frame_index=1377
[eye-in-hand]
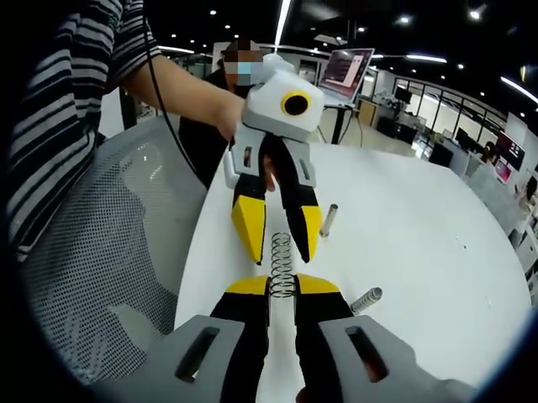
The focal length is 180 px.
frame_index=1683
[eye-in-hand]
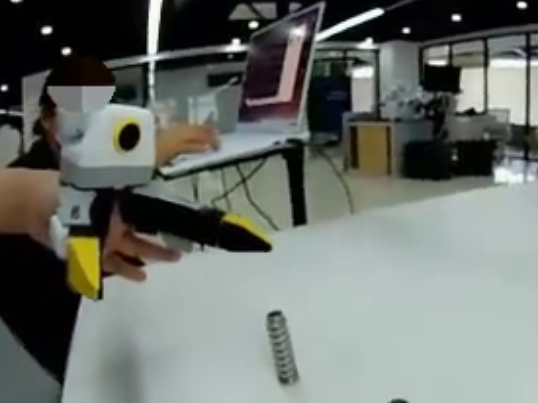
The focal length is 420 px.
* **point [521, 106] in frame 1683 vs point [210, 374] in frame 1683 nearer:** Point [210, 374] in frame 1683
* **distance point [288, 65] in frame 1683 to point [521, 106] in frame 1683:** 528.5 cm
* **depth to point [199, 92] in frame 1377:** 21.3 cm
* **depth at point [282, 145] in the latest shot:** 71.3 cm
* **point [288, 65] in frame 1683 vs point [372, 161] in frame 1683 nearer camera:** Point [288, 65] in frame 1683
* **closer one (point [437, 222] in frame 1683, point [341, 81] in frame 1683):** Point [437, 222] in frame 1683
